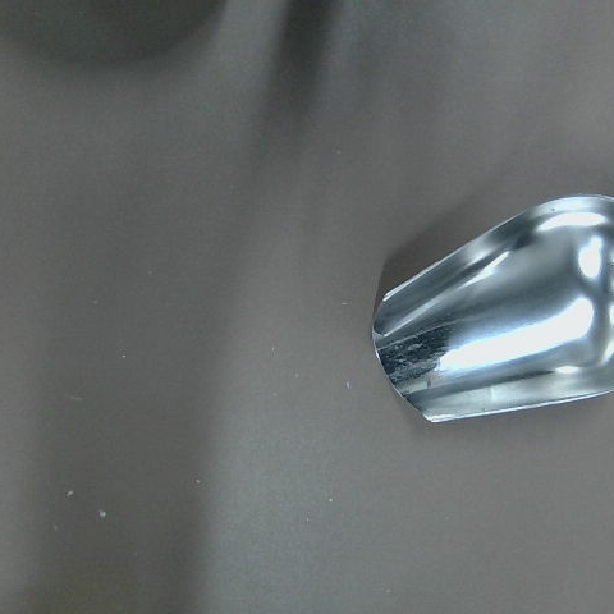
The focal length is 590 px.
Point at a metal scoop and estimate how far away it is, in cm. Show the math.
Pixel: (559, 306)
Edge pixels: (559, 200), (594, 395)
Size in the image = sqrt((594 - 559)^2 + (395 - 200)^2) = 198 px
True size: about 10.0 cm
Depth = focal length * true size / size in the image = 590 * 10.0 / 198 = 29.8 cm
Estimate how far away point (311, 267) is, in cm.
30.3
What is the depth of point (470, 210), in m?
0.307
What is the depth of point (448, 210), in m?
0.306
